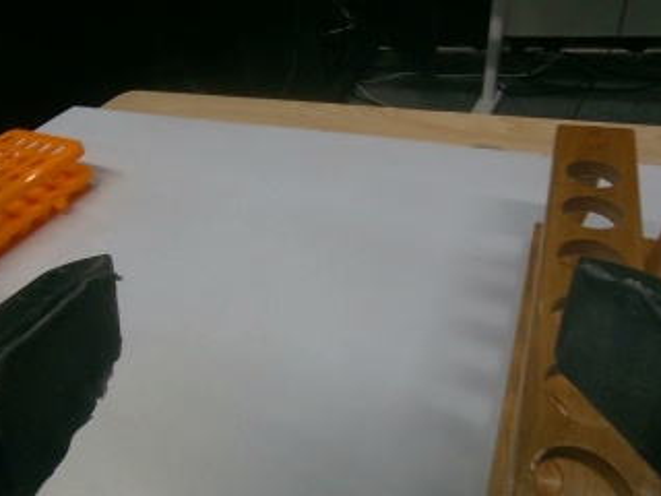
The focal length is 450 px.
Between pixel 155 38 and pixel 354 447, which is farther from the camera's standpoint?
pixel 155 38

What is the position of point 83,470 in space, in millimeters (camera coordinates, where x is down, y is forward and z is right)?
(118, 225, -131)

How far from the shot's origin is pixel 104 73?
4.278 ft

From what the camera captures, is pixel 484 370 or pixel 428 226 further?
pixel 428 226

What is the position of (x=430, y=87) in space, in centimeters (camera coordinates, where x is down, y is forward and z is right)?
(-64.9, 186.0, 40.1)

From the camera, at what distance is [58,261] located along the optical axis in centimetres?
35.3

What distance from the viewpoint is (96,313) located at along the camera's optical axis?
0.073 metres

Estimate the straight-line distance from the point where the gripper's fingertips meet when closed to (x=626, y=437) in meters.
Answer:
0.065

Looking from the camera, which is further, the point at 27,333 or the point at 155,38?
the point at 155,38

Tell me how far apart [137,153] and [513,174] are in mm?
374

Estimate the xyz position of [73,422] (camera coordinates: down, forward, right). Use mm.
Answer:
(28, 68, -41)

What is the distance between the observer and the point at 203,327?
0.288m

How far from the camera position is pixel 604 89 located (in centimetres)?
167.3

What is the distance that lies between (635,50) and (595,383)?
7.102 feet

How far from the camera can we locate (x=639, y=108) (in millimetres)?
1560

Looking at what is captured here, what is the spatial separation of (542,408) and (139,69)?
1637 millimetres

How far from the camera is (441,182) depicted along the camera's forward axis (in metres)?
0.371

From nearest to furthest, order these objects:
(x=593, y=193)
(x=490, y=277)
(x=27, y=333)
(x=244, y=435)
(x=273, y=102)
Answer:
(x=27, y=333) → (x=593, y=193) → (x=244, y=435) → (x=490, y=277) → (x=273, y=102)

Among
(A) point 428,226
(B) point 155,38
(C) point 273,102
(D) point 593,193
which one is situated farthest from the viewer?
(B) point 155,38

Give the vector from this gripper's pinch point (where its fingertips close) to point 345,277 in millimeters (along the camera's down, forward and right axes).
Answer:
(12, 194, 11)

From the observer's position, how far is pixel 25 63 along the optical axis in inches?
41.12

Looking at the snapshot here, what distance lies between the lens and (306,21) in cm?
147.4

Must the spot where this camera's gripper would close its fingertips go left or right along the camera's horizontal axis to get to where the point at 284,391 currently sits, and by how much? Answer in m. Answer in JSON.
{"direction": "left", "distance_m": 0.025}

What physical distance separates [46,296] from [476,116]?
0.482 meters

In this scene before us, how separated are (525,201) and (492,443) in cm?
19.0

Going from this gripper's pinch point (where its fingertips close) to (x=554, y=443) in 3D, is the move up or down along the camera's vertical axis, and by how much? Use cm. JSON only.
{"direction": "down", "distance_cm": 4.7}

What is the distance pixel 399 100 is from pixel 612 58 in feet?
2.677
